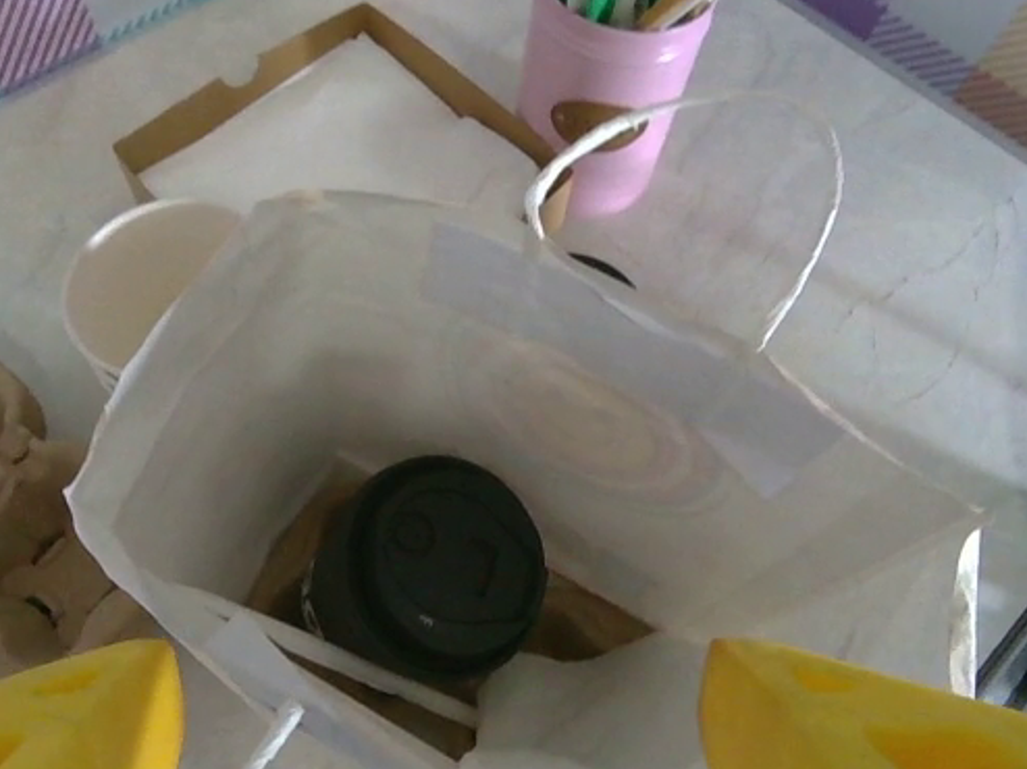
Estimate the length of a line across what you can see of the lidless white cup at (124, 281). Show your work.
Real size ≈ 7.7 cm
Opposite edges: (75, 346), (187, 199)
Apparent size = sqrt((187 - 75)^2 + (346 - 199)^2) = 185 px
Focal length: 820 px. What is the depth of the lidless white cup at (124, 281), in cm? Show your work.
Depth = focal length * real size / apparent size = 820 * 7.7 / 185 = 34.1 cm
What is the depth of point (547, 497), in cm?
35.3
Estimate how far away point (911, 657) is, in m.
0.199
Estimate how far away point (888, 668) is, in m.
0.206
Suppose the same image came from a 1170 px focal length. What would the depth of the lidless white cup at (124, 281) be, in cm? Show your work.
Depth = focal length * real size / apparent size = 1170 * 7.7 / 185 = 48.7 cm
